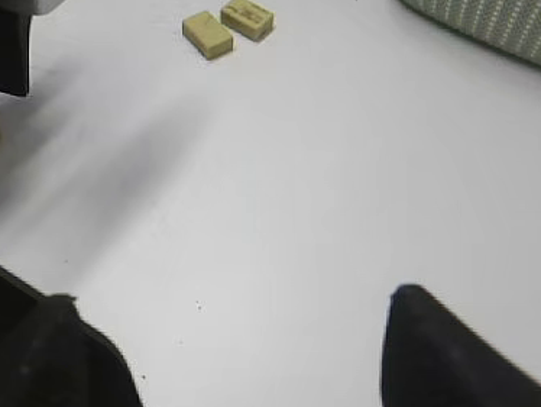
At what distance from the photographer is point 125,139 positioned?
1.405ft

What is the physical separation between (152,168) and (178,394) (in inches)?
5.41

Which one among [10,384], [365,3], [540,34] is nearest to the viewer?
[10,384]

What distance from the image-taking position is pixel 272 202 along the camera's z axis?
40.8 centimetres

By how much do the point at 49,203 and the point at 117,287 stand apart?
0.068 meters

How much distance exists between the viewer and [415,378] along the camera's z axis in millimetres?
104

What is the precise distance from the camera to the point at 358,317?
37.0 cm

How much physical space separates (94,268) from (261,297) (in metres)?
0.090

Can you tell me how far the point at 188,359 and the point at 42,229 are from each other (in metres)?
0.113

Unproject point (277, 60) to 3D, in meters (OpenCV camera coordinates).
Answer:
(0.004, -0.096, 0.475)

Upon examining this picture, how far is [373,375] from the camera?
0.353 metres

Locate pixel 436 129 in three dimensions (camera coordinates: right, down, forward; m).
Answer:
(0.103, -0.046, 0.448)

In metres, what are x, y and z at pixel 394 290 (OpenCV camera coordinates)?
(0.066, 0.046, 0.381)

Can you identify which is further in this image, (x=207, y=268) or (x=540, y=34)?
(x=540, y=34)

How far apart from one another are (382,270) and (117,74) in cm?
21.2

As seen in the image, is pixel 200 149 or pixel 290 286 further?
pixel 200 149

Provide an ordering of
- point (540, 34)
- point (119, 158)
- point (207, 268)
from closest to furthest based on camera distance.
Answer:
point (207, 268)
point (119, 158)
point (540, 34)

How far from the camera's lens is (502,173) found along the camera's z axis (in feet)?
1.414

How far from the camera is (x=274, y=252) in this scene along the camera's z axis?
15.31 inches

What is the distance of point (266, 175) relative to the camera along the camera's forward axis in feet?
1.374

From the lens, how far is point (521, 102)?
466mm

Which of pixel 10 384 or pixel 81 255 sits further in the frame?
pixel 81 255

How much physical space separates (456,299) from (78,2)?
1.060ft
